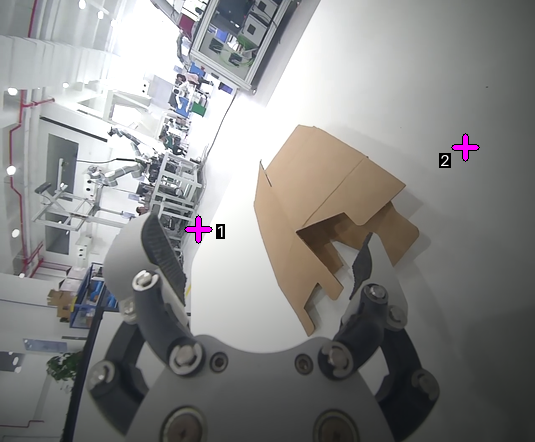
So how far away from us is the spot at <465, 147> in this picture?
0.12 m
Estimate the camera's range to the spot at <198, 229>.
3.53 m
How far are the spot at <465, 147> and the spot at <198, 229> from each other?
3.63 m
